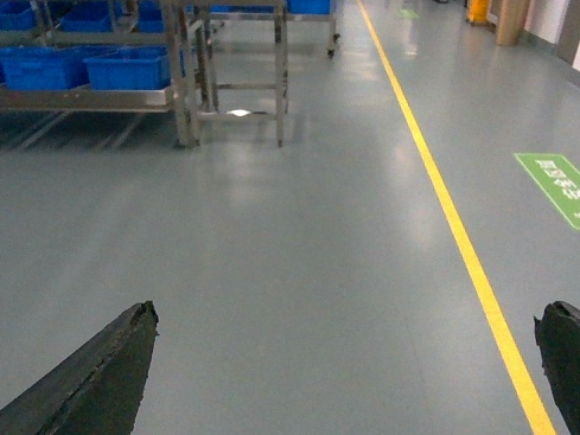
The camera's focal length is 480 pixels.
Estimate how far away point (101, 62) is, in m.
2.337
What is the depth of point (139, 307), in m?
0.095
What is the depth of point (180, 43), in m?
2.408
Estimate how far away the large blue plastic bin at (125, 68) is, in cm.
229.3
